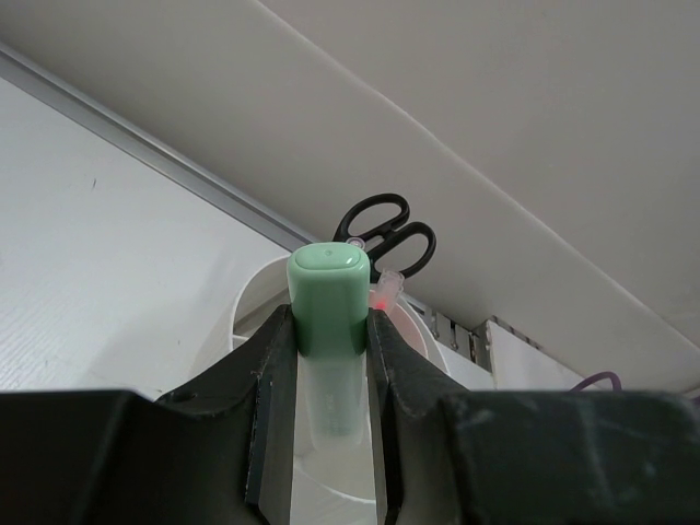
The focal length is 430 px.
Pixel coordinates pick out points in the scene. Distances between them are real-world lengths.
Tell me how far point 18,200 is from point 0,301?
0.079m

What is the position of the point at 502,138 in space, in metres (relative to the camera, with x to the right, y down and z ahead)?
(0.139, -0.122, 0.397)

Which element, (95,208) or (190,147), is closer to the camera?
(95,208)

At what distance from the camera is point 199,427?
49mm

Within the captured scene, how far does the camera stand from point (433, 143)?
40.8cm

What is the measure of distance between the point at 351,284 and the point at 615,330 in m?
0.525

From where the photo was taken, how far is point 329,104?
1.298 ft

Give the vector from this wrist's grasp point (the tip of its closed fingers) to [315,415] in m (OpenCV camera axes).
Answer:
(-0.008, 0.037, 0.006)

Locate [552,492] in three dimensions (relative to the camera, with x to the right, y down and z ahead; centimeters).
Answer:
(1.4, 1.6, 3.0)

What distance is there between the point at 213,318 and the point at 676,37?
16.39 inches

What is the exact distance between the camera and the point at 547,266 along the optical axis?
477 millimetres

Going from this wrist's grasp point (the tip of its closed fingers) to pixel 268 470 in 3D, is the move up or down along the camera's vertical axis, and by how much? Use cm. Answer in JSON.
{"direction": "down", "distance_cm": 2.4}

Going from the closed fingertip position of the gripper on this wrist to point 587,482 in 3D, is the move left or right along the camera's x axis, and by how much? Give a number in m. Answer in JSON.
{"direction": "right", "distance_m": 0.022}

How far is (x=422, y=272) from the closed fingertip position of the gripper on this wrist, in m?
0.360

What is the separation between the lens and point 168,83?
0.397 m

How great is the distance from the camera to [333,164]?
43.1 centimetres

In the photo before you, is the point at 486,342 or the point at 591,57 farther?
the point at 486,342

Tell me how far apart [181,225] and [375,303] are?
0.665ft

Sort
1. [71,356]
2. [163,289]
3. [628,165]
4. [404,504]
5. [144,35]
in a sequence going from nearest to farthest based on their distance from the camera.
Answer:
1. [404,504]
2. [71,356]
3. [163,289]
4. [144,35]
5. [628,165]

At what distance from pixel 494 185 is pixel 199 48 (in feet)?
0.998

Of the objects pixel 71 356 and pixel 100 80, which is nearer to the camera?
pixel 71 356

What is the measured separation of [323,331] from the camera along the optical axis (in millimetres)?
124

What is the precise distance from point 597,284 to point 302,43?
0.404 meters

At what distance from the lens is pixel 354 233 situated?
1.560 ft

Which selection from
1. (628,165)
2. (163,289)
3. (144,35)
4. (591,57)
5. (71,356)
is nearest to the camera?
(71,356)

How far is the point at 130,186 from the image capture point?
0.341 meters

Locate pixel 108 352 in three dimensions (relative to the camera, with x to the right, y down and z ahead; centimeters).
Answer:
(-14.6, 5.0, 25.4)
